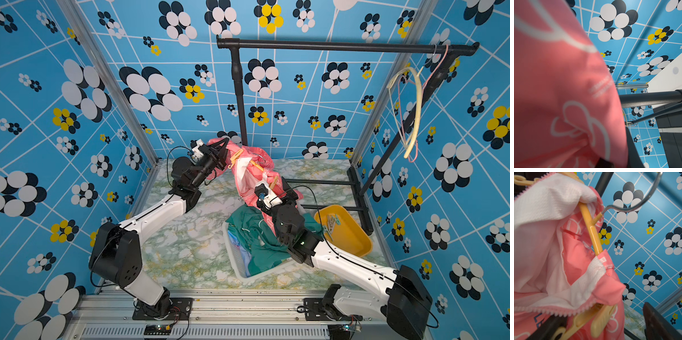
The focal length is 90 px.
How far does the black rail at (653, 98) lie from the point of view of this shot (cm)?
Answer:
15.6
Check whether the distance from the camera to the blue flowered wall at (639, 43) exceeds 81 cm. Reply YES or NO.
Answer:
NO
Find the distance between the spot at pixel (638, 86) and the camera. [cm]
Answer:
86.4
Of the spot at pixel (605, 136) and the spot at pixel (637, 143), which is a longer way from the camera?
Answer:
spot at pixel (637, 143)
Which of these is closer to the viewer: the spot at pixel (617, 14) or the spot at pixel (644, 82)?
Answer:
spot at pixel (617, 14)
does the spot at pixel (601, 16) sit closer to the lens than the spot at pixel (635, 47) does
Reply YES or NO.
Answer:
YES
